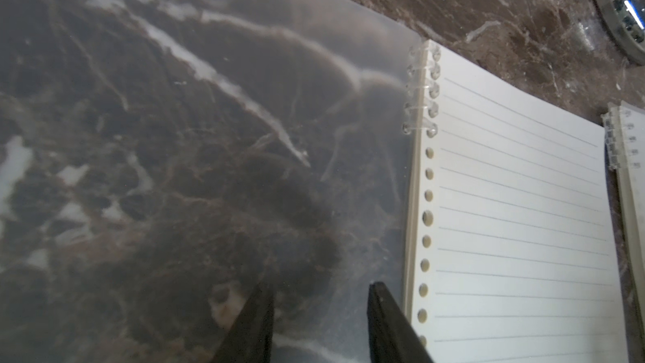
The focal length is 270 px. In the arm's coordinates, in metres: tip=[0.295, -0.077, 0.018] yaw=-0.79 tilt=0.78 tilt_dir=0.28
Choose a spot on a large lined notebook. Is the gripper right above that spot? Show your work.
Large lined notebook: pixel (513, 304)
Spot straight below the gripper: (306, 289)
Error right in the picture ~ 0.117 m
Error up in the picture ~ -0.020 m
Picture right, in the arm's axes = (cos(yaw), sin(yaw)) = (cos(-0.79), sin(-0.79)) = (0.704, -0.710)
Picture up, in the arm's axes = (-sin(yaw), cos(yaw)) = (0.710, 0.704)
Move = error right * picture right + error up * picture up = 0.117 * (0.704, -0.710) + (-0.020) * (0.710, 0.704) = (0.068, -0.097) m
New position = tip + move = (0.295, -0.077) + (0.068, -0.097) = (0.363, -0.174) m
Length of the move = sqrt(0.068**2 + (-0.097)**2) = 0.118 m
Lined up (within 0.02 m)? 0.118 >= 0.02, so no
